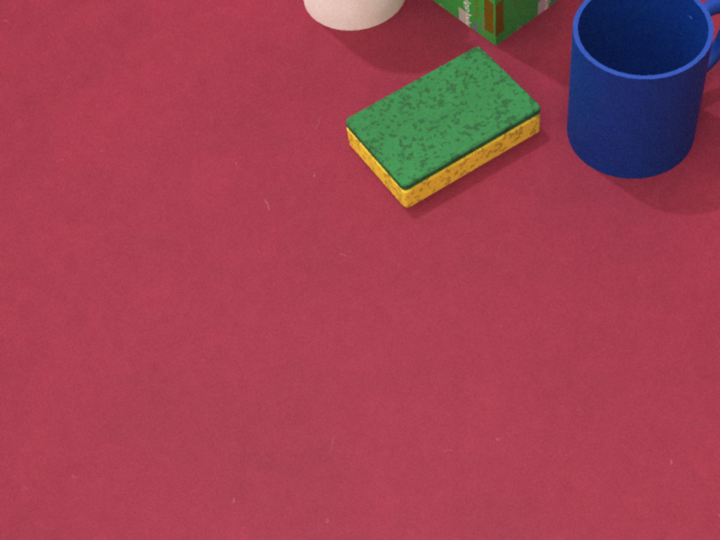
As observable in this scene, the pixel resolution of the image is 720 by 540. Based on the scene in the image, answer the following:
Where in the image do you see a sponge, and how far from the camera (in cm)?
(443, 126), 81.0 cm

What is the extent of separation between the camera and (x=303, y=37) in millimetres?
902

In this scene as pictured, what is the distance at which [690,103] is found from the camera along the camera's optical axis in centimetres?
76.0

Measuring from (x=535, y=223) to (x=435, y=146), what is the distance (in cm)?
8.0

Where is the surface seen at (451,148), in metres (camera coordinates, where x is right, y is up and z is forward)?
(0.058, 0.077, 0.799)

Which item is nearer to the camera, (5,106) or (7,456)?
(7,456)

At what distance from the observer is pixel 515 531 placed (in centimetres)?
67.8

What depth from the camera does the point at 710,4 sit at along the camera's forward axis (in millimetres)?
770

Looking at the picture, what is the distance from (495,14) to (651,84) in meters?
0.16

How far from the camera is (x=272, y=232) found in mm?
807

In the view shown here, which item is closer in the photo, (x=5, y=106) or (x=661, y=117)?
(x=661, y=117)

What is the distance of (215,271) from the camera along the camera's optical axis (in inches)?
31.26

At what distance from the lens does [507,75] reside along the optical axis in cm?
82.9

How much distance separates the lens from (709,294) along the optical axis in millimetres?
749

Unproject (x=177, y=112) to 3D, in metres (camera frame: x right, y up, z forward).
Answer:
(-0.126, 0.109, 0.873)

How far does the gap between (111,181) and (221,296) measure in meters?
0.13

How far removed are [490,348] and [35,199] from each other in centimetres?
32.4
